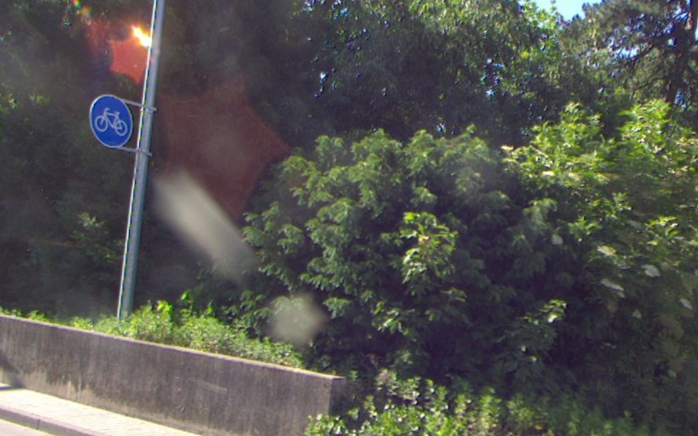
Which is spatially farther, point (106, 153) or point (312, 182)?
point (106, 153)

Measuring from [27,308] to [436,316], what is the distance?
7533 millimetres

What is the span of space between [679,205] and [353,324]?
4.06 metres

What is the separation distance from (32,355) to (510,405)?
598cm

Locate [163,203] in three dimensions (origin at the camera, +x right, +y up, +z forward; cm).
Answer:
(-267, 17, 1251)

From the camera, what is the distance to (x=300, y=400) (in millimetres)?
8068

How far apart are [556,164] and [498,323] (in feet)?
7.11

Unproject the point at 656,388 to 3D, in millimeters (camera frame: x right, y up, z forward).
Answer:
(3480, -1842, 9206)

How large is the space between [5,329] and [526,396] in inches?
269

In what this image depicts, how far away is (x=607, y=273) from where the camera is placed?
8396mm

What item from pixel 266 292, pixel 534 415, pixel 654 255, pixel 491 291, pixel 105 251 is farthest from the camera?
pixel 105 251

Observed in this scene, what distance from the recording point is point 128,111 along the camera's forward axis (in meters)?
10.6

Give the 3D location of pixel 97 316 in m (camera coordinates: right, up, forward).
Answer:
(-3.32, -1.28, 11.32)

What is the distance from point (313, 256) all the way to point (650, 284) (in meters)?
3.61

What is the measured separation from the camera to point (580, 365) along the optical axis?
9012mm

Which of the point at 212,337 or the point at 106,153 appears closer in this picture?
the point at 212,337

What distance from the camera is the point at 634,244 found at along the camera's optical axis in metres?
8.75

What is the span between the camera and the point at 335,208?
8.58 m

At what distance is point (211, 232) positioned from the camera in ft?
41.3

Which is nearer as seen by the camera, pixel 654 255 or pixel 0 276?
pixel 654 255

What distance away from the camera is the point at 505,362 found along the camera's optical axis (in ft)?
28.5

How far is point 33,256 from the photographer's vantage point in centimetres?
1346

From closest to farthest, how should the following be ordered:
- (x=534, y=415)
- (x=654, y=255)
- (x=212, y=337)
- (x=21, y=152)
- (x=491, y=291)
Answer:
(x=534, y=415) → (x=491, y=291) → (x=654, y=255) → (x=212, y=337) → (x=21, y=152)
